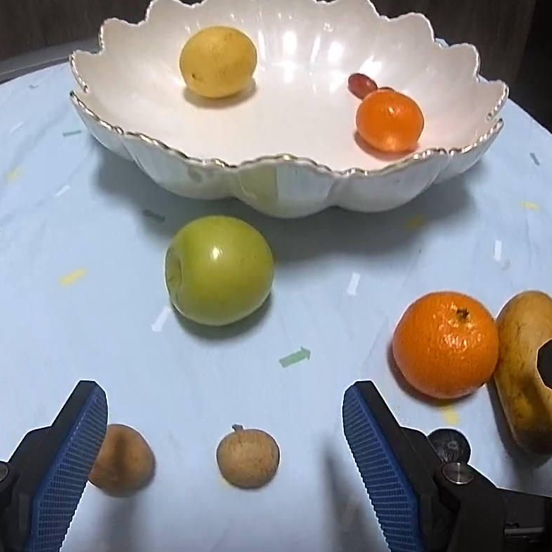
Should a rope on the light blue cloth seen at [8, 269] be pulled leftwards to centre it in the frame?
no
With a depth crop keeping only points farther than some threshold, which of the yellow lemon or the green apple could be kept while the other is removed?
the yellow lemon
